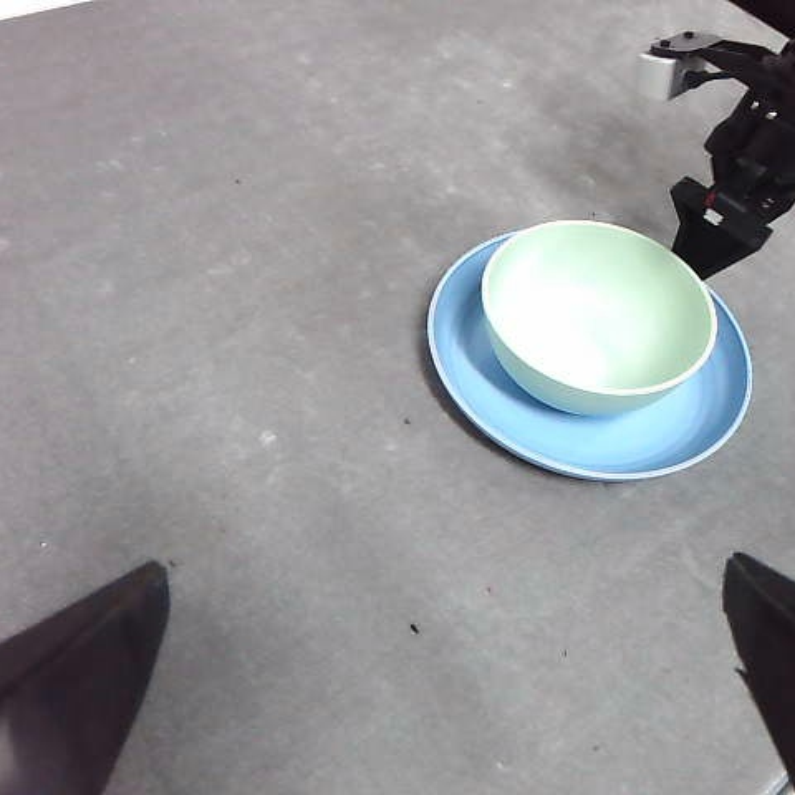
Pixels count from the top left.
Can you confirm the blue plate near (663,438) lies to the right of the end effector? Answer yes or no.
Yes.
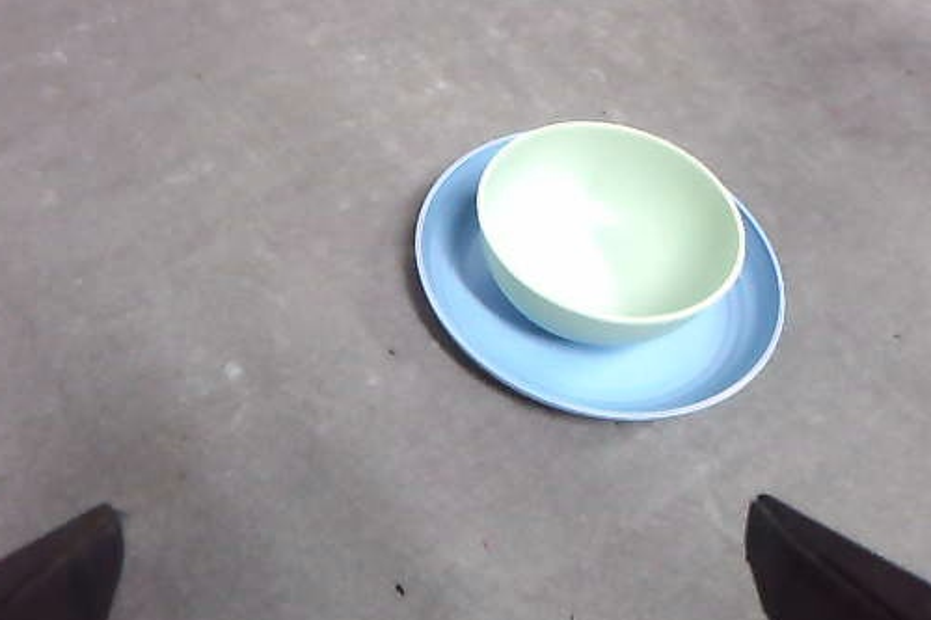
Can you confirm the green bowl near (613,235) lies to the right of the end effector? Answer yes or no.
Yes.
